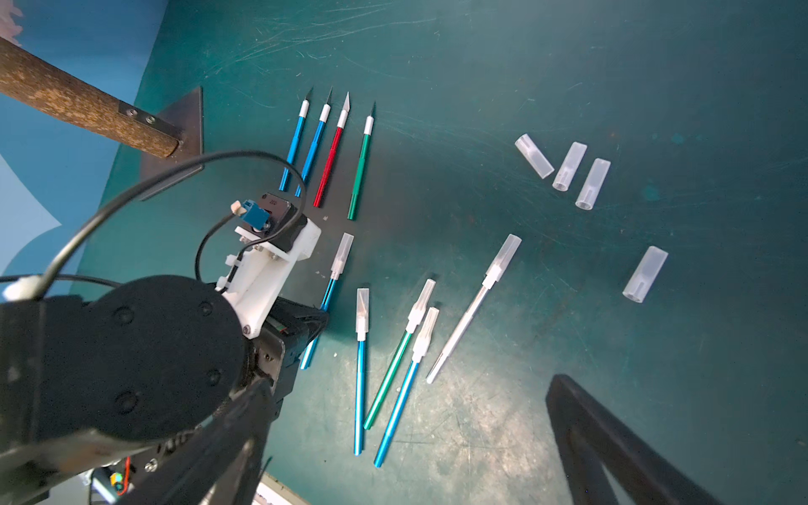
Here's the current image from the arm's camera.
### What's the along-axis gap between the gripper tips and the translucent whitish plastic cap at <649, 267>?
Around 124 mm.

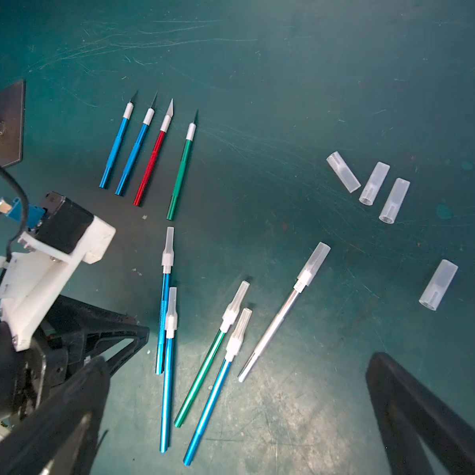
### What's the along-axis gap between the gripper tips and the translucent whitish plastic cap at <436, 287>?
Around 120 mm.

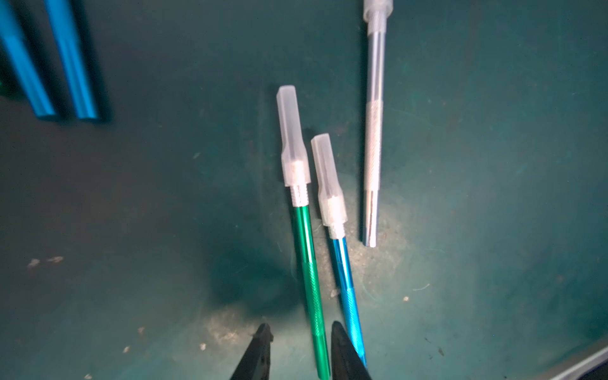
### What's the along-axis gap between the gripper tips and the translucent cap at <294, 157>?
Around 36 mm.

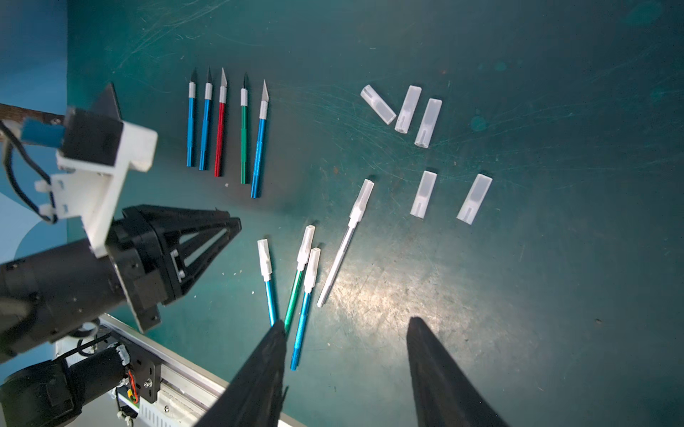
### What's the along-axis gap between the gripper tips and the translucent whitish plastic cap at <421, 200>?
Around 137 mm.

